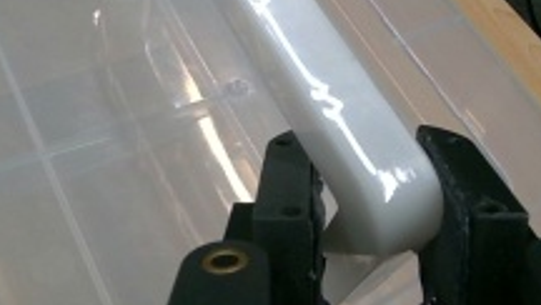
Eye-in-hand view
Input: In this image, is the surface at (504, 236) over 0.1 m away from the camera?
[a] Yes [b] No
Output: [b]
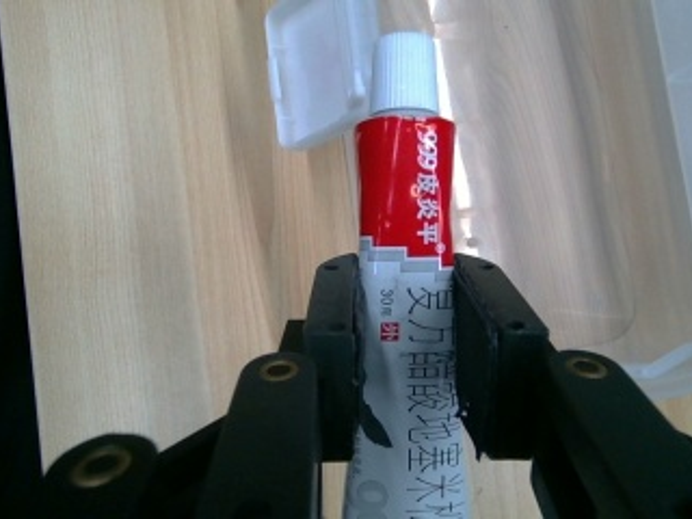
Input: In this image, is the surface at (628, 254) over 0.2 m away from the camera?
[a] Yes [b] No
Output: [a]
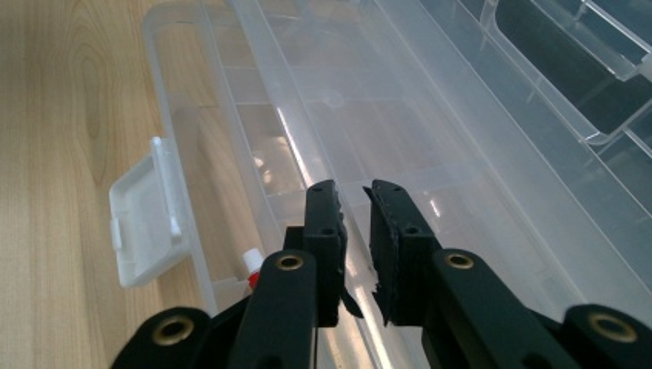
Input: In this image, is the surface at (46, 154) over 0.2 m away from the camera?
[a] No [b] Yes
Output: [b]
